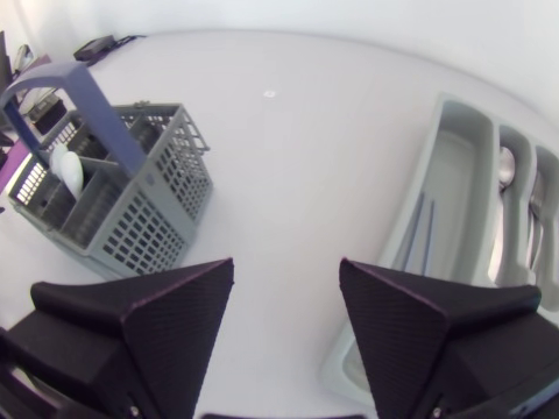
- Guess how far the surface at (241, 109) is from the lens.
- 15.1 inches
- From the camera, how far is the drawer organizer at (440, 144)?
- 11.8 inches
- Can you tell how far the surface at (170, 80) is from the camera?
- 18.8 inches
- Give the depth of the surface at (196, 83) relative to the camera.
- 17.8 inches
